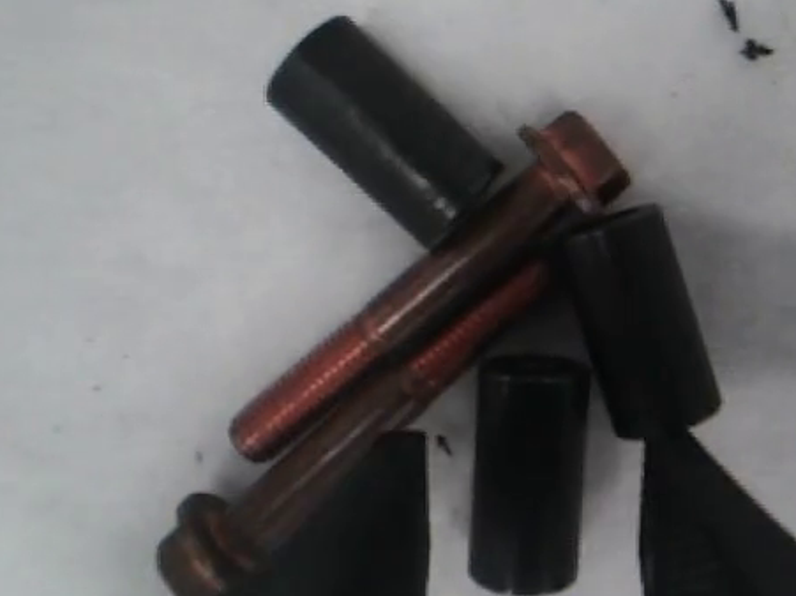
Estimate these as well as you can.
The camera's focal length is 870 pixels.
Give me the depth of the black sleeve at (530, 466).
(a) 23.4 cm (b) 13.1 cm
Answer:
b
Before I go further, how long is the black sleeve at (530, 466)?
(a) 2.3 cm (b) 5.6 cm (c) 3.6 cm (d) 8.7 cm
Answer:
c
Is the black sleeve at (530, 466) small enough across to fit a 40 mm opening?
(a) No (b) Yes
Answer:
b
